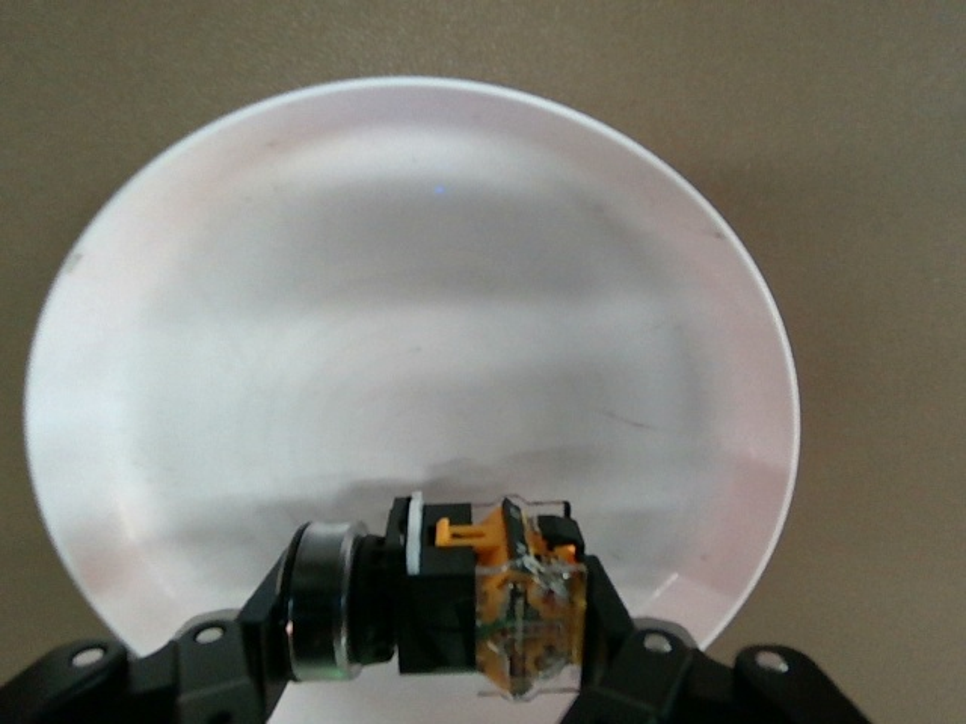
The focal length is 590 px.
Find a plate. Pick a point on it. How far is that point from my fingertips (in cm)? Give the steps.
Where the fingertips would meet: pixel (448, 577), depth ≈ 16.4 cm
Plate: pixel (378, 290), depth ≈ 14.2 cm
Ahead = object depth - fingertip depth = 14.2 - 16.4 = -2.2 cm
Right of the fingertips ≈ -1.6 cm
Down from the fingertips ≈ -7.8 cm
Straight-line distance = √(ahead² + right² + down²) = √((-2.2)² + (-1.6)² + (-7.8)²) = 8.3 cm
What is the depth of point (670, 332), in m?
0.146
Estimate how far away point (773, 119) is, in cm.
13.5
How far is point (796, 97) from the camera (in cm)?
13.4
